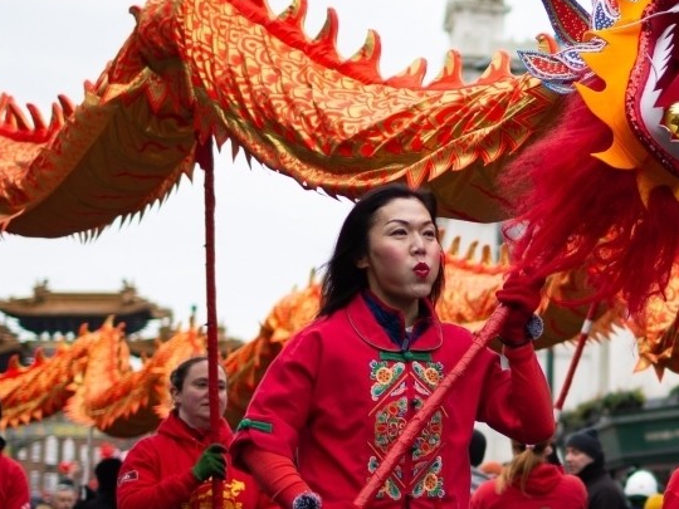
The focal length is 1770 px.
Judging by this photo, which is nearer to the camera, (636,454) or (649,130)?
(649,130)

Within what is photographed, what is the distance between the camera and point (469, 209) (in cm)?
679

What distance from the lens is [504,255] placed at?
1259cm

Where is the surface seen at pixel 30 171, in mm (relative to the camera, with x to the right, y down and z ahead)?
(-1482, -399, 8479)

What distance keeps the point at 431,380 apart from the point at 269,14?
9.76ft

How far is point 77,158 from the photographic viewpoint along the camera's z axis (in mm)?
8136

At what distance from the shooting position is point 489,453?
1271 inches

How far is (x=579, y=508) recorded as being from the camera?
8.37 metres

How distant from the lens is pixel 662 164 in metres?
5.30

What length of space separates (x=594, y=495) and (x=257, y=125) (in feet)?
11.9

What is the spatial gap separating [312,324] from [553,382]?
2322cm

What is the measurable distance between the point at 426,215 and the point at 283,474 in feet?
3.04

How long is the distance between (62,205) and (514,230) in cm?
348

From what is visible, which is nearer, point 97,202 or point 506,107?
point 506,107

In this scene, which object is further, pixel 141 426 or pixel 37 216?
pixel 141 426

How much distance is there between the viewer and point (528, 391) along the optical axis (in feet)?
16.8

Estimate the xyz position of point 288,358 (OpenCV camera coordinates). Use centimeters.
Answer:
(-14, 29, 499)

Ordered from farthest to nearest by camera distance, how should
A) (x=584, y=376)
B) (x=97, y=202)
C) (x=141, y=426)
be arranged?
(x=584, y=376)
(x=141, y=426)
(x=97, y=202)

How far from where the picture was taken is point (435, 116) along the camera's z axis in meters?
6.77

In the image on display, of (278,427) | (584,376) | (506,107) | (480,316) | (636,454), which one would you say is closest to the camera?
(278,427)

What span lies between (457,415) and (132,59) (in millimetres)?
3283

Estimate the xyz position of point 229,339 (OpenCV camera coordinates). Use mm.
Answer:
(-1270, 987, 20412)

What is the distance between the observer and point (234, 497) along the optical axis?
6917mm
